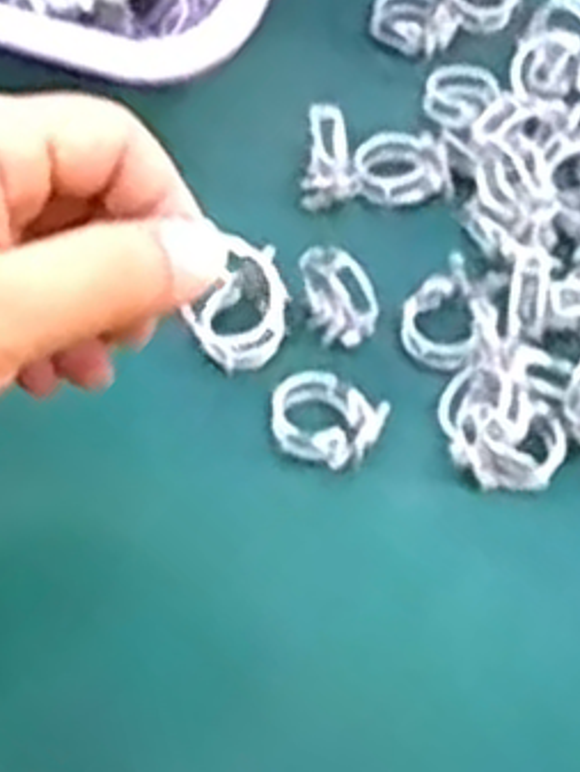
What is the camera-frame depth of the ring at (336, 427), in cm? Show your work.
Opposite edges: (272, 392), (374, 446)
Real span across the view: about 3.3 cm
Span in the image = sqrt((374 - 272)^2 + (446 - 392)^2) = 115 px
Focal length: about 1560 px
Distance from the camera = focal length * real span / span in the image = 1560 * 3.3 / 115 = 44.8 cm
